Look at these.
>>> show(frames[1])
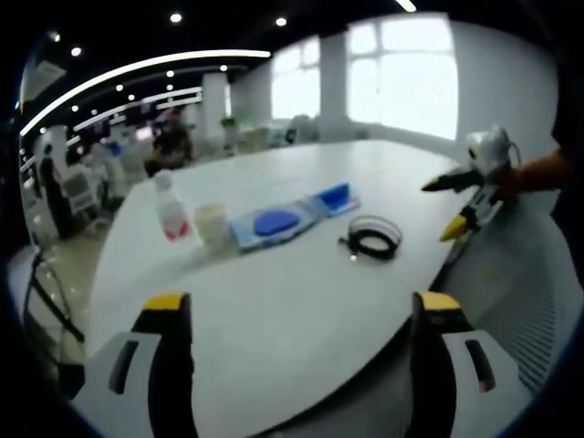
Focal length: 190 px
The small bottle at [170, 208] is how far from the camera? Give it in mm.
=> 271 millimetres
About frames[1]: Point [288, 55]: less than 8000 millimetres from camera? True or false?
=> True
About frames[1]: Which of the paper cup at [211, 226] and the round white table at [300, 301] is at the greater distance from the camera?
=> The paper cup
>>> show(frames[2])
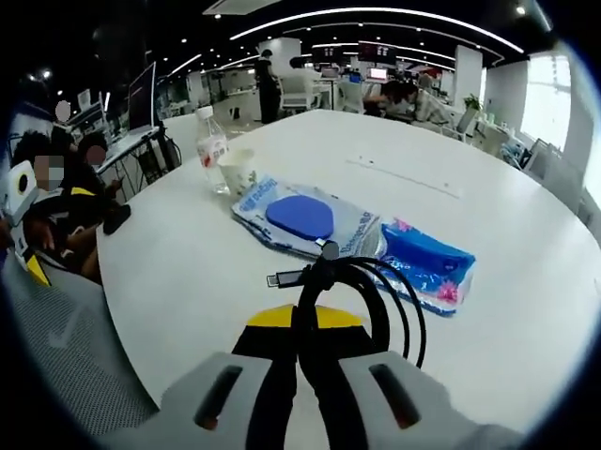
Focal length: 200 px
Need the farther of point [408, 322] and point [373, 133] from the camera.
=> Point [373, 133]
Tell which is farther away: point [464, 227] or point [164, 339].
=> Point [464, 227]
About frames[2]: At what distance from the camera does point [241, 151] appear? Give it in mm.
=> 340 millimetres
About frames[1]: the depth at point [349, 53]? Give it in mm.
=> 2217 millimetres
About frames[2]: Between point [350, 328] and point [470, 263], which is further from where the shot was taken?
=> Point [470, 263]
